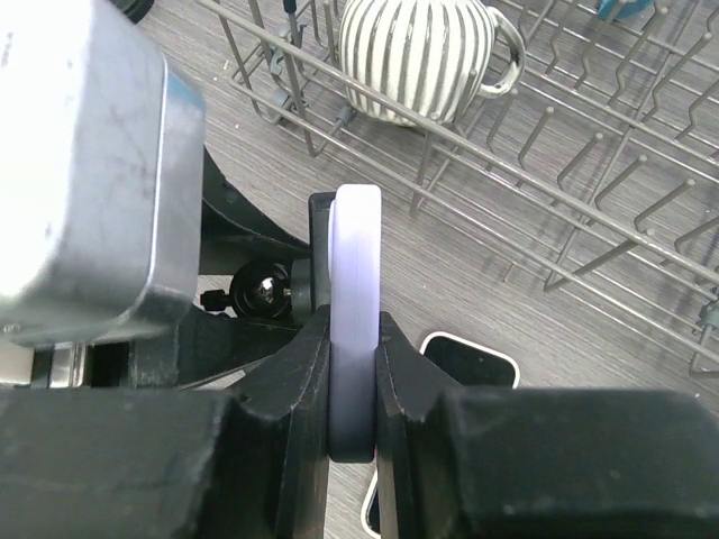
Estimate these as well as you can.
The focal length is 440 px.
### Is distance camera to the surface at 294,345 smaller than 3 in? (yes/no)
No

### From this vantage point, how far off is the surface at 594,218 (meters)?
0.197 m.

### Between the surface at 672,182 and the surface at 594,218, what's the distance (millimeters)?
It's about 240 mm.

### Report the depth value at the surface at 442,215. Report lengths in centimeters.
About 36.6 cm.

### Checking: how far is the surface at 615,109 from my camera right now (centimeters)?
Depth: 38.5 cm.

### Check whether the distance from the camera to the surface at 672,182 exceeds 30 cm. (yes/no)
Yes

